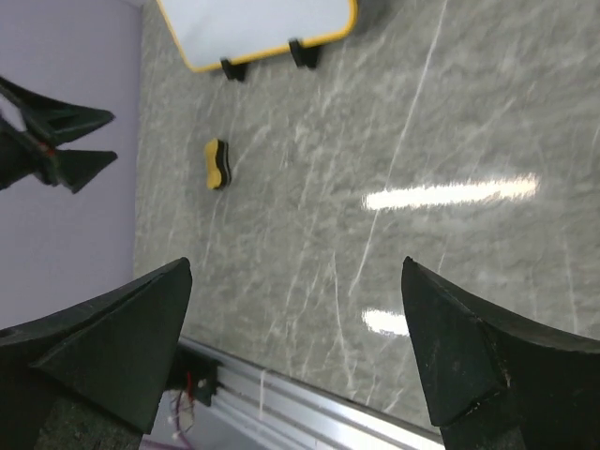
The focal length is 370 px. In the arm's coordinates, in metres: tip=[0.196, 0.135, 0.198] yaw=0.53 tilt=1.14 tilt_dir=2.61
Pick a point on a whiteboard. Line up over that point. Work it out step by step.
Whiteboard: pixel (238, 32)
Going straight down, the gripper lands at: (487, 255)
Offset right in the picture ≈ -0.274 m
Offset up in the picture ≈ 0.272 m
Picture right, in the arm's axes = (cos(yaw), sin(yaw)) = (cos(0.53), sin(0.53)) = (0.863, 0.506)
Picture up, in the arm's axes = (-sin(yaw), cos(yaw)) = (-0.506, 0.863)
Move = offset right × picture right + offset up × picture up = -0.274 × (0.863, 0.506) + 0.272 × (-0.506, 0.863) = (-0.374, 0.096) m
New position = tip + move = (0.196, 0.135) + (-0.374, 0.096) = (-0.178, 0.231) m
Distance to move = √((-0.374)² + 0.096²) = 0.386 m
Lined up before the move (within 0.02 m)? 0.386 ≥ 0.02, so no
